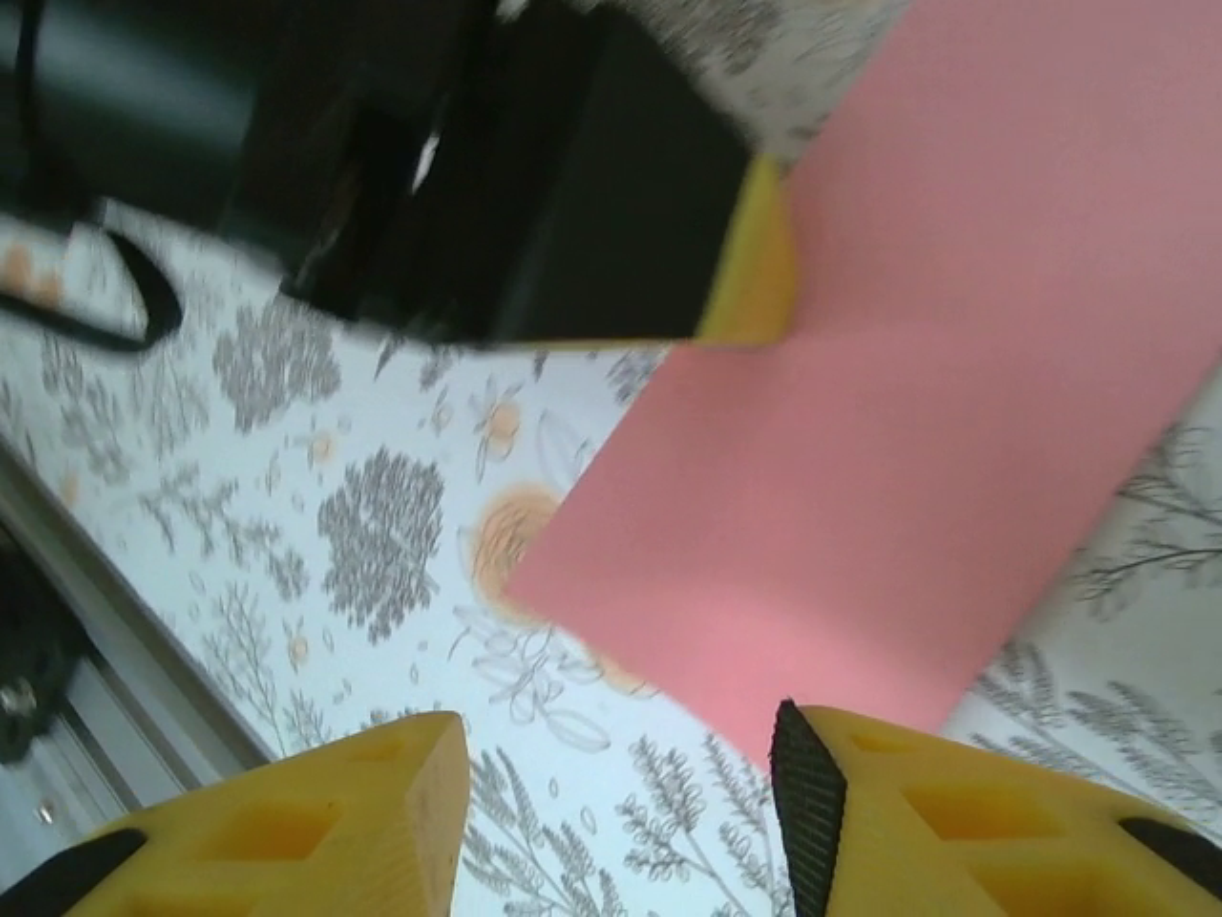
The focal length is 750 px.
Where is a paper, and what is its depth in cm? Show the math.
Location: (898, 459)
Edges: (800, 255), (1123, 480)
Apparent size = √((1123 - 800)² + (480 - 255)²) = 394 px
Real size ≈ 8.7 cm
Depth = focal length × real size / apparent size = 750 × 8.7 / 394 = 16.6 cm
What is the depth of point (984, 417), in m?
0.17
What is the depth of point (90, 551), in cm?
33.1
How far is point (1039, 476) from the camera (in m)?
0.16
